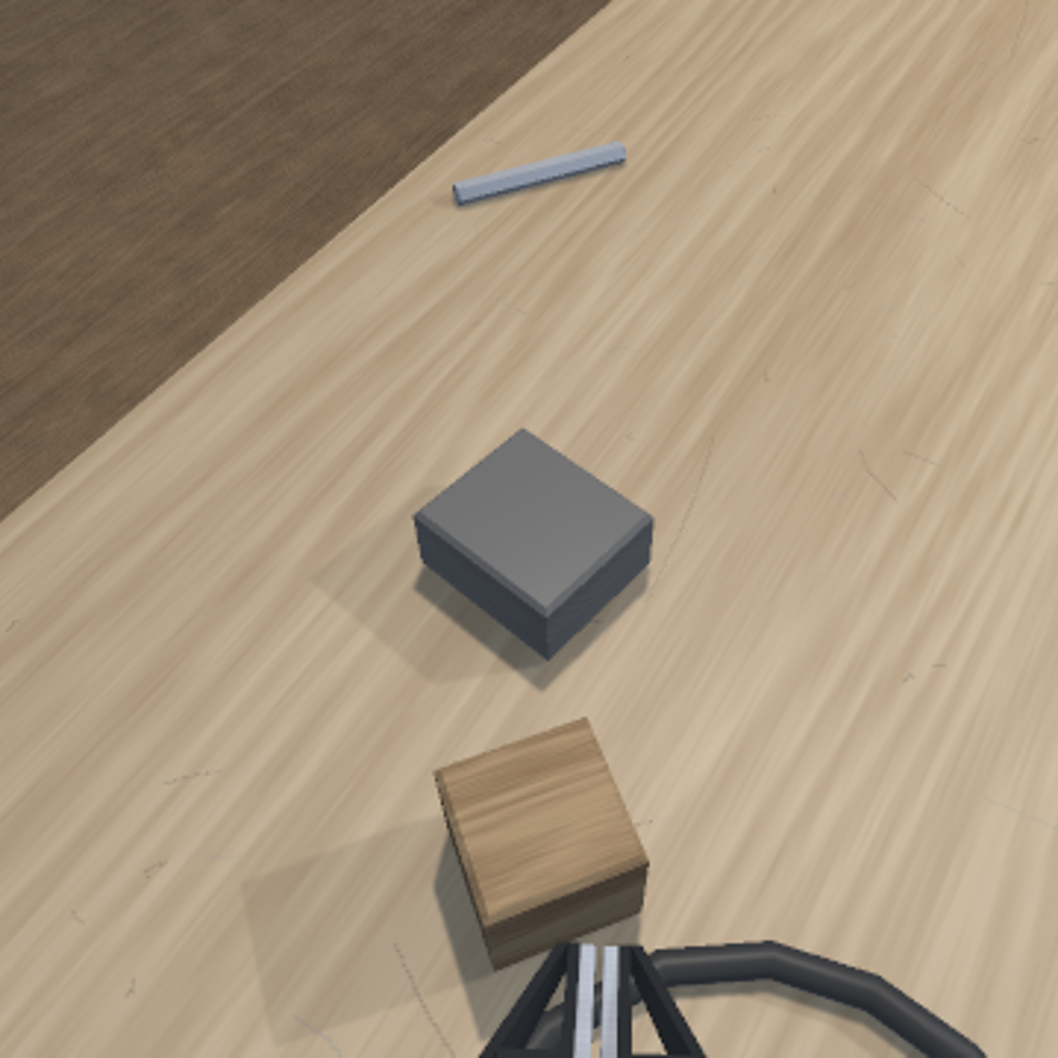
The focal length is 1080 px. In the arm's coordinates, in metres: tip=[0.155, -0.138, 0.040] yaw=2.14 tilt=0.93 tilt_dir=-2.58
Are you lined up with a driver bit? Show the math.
Driver bit: at (539, 171)
Spot straight below the gripper: (593, 1055)
Gap right in the picture ≈ -0.028 m
Gap up in the picture ≈ 0.255 m
Picture right, in the arm's axes = (cos(yaw), sin(yaw)) = (cos(2.14), sin(2.14)) = (-0.539, 0.842)
Picture up, in the arm's axes = (-sin(yaw), cos(yaw)) = (-0.842, -0.539)
Move = gap right × picture right + gap up × picture up = -0.028 × (-0.539, 0.842) + 0.255 × (-0.842, -0.539) = (-0.200, -0.161) m
Goal = tip + move = (0.155, -0.138) + (-0.200, -0.161) = (-0.045, -0.299) m
Distance to move = √((-0.200)² + (-0.161)²) = 0.257 m
Lined up (within 0.02 m)? 0.257 ≥ 0.02, so no
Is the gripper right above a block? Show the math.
Block: at (533, 542)
Spot straight below the gripper: (593, 1055)
Gap right in the picture ≈ -0.017 m
Gap up in the picture ≈ 0.099 m
Picture right, in the arm's axes = (cos(yaw), sin(yaw)) = (cos(2.14), sin(2.14)) = (-0.539, 0.842)
Picture up, in the arm's axes = (-sin(yaw), cos(yaw)) = (-0.842, -0.539)
Move = gap right × picture right + gap up × picture up = -0.017 × (-0.539, 0.842) + 0.099 × (-0.842, -0.539) = (-0.074, -0.068) m
Goal = tip + move = (0.155, -0.138) + (-0.074, -0.068) = (0.081, -0.206) m
Distance to move = √((-0.074)² + (-0.068)²) = 0.100 m
Lined up (within 0.02 m)? 0.100 ≥ 0.02, so no
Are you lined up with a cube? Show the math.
Cube: at (542, 841)
Spot straight below the gripper: (593, 1055)
Gap right in the picture ≈ -0.011 m
Gap up in the picture ≈ 0.028 m
Picture right, in the arm's axes = (cos(yaw), sin(yaw)) = (cos(2.14), sin(2.14)) = (-0.539, 0.842)
Picture up, in the arm's axes = (-sin(yaw), cos(yaw)) = (-0.842, -0.539)
Move = gap right × picture right + gap up × picture up = -0.011 × (-0.539, 0.842) + 0.028 × (-0.842, -0.539) = (-0.018, -0.024) m
Goal = tip + move = (0.155, -0.138) + (-0.018, -0.024) = (0.137, -0.162) m
Distance to move = √((-0.018)² + (-0.024)²) = 0.030 m
Lined up (within 0.02 m)? 0.030 ≥ 0.02, so no
